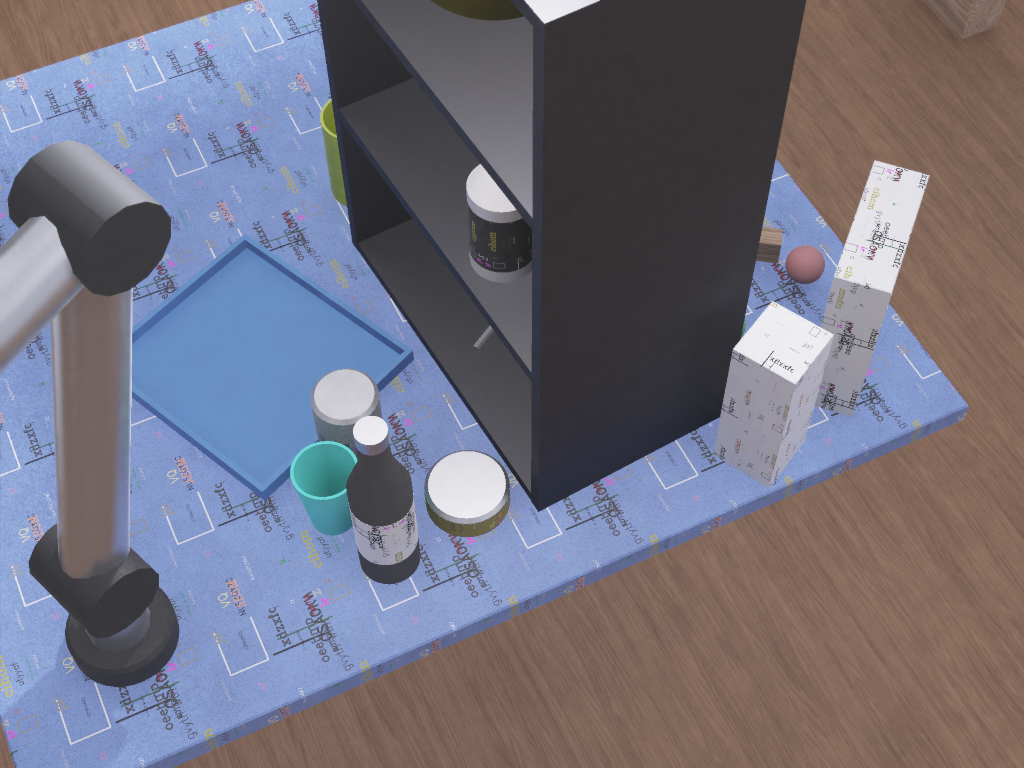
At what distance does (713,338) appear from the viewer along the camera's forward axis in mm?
1475

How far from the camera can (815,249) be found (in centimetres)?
168.8

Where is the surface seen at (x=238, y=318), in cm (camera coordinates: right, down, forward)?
(-29.8, -7.1, 168.7)

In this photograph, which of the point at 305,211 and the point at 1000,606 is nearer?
the point at 305,211

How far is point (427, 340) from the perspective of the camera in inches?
65.13

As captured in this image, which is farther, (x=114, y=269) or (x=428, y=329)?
(x=428, y=329)

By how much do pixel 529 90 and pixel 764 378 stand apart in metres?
0.360

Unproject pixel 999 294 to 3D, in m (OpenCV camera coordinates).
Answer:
(0.806, -0.148, 2.557)

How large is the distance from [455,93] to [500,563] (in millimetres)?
483

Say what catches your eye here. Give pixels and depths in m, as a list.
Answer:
- cup [324,479]: 1.536 m
- ball [805,264]: 1.679 m

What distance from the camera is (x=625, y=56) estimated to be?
108.7cm

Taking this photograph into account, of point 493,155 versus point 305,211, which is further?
point 305,211

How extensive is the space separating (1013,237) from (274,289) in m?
1.449

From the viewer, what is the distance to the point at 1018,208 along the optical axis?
8.734 ft

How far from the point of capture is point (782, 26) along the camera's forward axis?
116.1cm

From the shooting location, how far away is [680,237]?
1.307 metres

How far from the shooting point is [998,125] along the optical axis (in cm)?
277.2

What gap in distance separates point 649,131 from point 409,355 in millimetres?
544
